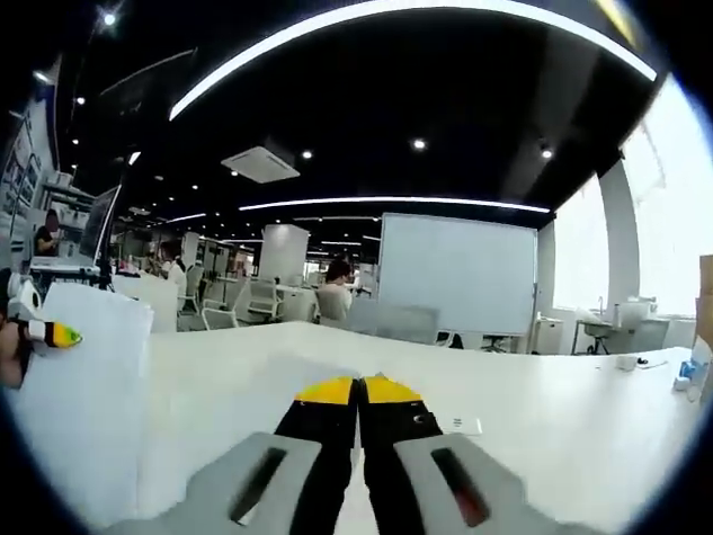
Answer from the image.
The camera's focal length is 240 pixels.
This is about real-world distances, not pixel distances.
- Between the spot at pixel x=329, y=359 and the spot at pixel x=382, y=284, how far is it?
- 26.9 in.
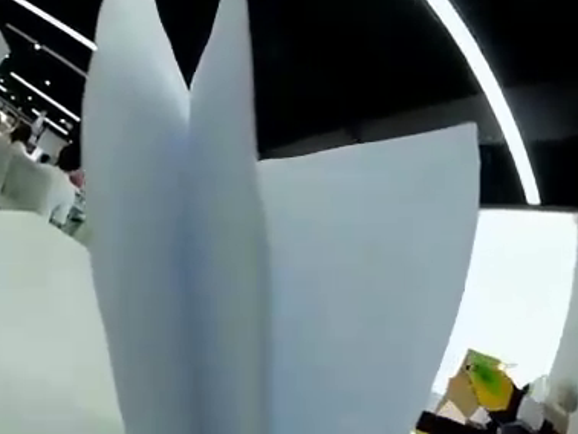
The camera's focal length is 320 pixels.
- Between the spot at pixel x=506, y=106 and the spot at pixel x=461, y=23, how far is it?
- 24.3 in.
